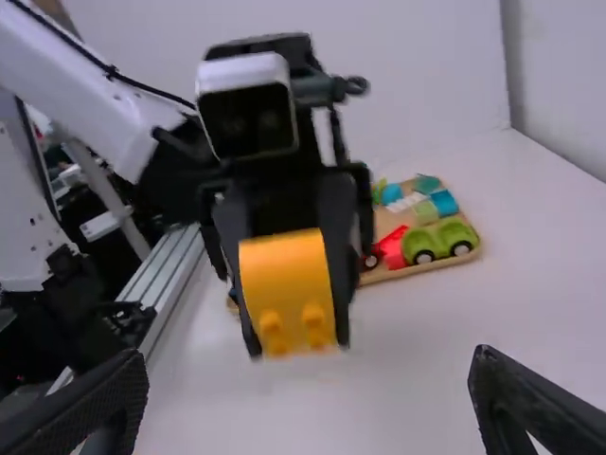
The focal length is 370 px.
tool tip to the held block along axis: 4.3cm
